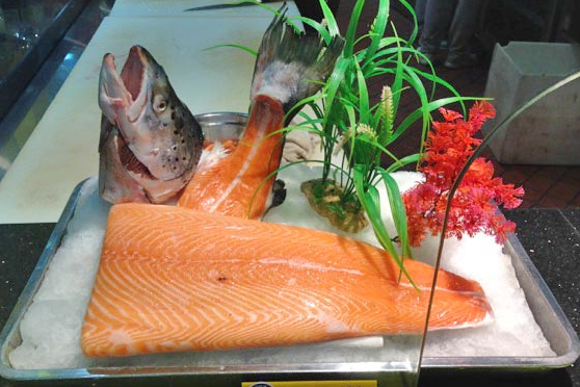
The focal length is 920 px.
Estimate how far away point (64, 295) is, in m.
1.053
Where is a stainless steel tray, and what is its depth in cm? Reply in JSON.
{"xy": [348, 362], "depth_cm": 96.5}
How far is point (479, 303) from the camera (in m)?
1.029
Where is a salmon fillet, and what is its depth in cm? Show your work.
Location: (253, 285)
Edge pixels: (97, 279), (486, 301)
Span in the image = √((486 - 97)² + (301 - 279)²) = 390 px
Real span ≈ 42.6 cm
Distance = focal length × real span / span in the image = 920 × 42.6 / 390 = 100.5 cm
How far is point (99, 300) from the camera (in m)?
0.989
